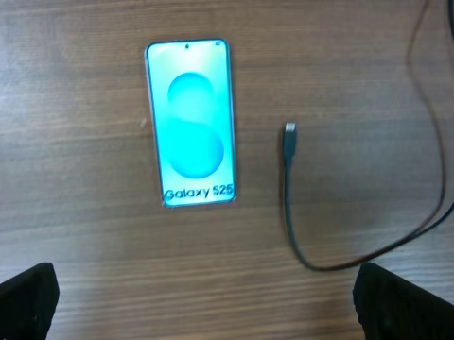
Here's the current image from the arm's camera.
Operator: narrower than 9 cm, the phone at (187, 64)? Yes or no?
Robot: yes
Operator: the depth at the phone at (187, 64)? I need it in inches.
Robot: 10.3
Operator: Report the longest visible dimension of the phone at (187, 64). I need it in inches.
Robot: 5.7
